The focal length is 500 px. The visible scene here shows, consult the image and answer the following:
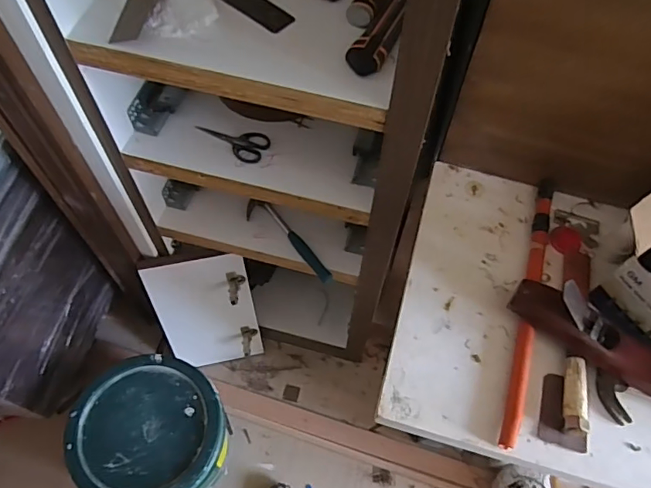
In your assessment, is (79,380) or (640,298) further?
(79,380)

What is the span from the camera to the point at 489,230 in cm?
72.2

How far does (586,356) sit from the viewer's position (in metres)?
0.601

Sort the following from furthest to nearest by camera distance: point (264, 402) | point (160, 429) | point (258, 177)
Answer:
point (264, 402) > point (160, 429) > point (258, 177)

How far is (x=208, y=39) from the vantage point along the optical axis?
0.675m

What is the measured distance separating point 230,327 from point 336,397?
1.131 ft

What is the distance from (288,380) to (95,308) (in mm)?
531

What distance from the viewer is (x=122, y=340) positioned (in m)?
1.411

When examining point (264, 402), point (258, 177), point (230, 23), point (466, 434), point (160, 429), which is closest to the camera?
point (466, 434)

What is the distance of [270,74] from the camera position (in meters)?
0.667

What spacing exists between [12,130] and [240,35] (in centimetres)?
38.7

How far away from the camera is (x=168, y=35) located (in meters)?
0.675

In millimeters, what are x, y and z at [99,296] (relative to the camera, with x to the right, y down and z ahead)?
(-559, 132, 1239)

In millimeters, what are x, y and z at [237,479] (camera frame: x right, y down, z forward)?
(-220, 591, 1225)

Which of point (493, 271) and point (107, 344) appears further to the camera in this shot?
point (107, 344)

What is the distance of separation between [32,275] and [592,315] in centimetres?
97.4

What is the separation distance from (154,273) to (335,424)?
0.608m

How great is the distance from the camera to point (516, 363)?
1.990ft

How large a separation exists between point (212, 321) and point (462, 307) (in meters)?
0.787

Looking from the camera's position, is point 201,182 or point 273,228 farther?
point 273,228

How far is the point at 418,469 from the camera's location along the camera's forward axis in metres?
1.255

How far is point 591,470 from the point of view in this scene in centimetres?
55.5

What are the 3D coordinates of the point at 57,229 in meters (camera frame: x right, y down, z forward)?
(-0.540, -0.028, 1.020)
